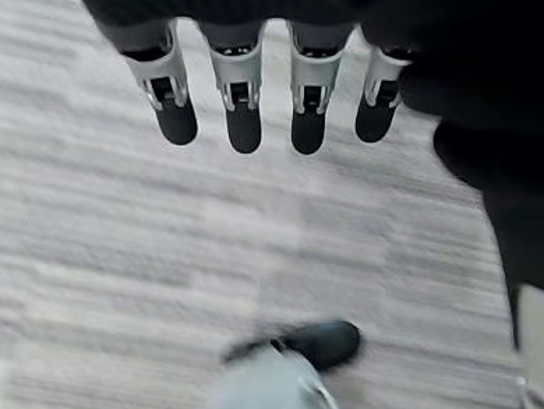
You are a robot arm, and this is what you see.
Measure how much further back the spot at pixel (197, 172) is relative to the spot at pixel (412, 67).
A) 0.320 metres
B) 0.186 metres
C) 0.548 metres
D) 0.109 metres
C
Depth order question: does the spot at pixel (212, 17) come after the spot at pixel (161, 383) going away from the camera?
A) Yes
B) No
B
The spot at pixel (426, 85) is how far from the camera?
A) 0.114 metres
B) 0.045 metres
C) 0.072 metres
C
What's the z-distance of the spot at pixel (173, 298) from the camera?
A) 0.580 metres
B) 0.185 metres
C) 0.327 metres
A
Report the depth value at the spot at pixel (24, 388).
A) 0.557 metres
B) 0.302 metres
A
